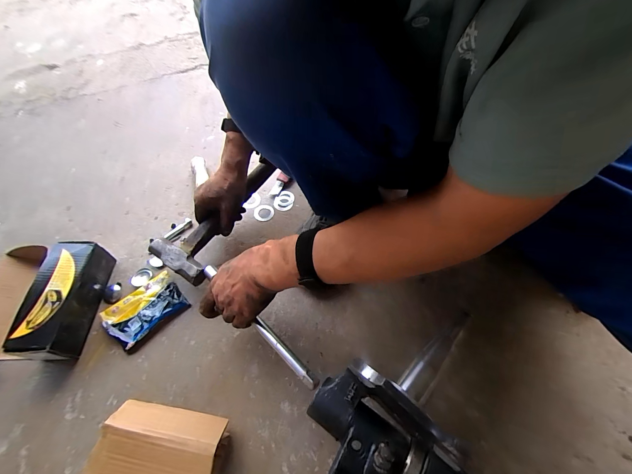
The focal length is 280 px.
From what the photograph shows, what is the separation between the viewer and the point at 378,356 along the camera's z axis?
1.446ft

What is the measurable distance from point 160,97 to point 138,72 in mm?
182

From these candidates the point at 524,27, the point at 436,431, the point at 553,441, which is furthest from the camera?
the point at 553,441

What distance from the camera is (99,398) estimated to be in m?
0.405

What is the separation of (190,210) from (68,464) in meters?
0.418

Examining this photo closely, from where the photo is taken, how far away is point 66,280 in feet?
1.400

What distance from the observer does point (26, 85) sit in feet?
2.979

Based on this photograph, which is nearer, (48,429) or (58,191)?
(48,429)

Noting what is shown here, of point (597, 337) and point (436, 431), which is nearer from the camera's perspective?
point (436, 431)

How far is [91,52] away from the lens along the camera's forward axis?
0.974 m

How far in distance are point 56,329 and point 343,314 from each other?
0.418m

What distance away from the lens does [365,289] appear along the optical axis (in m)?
0.494

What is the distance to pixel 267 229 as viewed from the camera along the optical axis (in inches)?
22.20

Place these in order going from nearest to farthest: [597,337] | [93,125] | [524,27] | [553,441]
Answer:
1. [524,27]
2. [553,441]
3. [597,337]
4. [93,125]

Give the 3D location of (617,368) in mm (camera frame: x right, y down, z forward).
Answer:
(444, 193, 414)

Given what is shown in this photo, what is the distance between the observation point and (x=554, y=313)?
45.9cm

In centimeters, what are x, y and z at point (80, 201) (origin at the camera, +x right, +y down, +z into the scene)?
(-51.7, -7.7, 62.0)

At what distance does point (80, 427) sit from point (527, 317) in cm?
68.5

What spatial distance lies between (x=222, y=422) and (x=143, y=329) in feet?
0.646

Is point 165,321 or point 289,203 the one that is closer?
point 165,321

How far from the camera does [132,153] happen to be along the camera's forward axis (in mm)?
711

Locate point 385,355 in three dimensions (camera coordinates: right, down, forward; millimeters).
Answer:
(109, 186, 442)

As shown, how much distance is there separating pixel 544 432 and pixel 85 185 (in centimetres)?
96.0
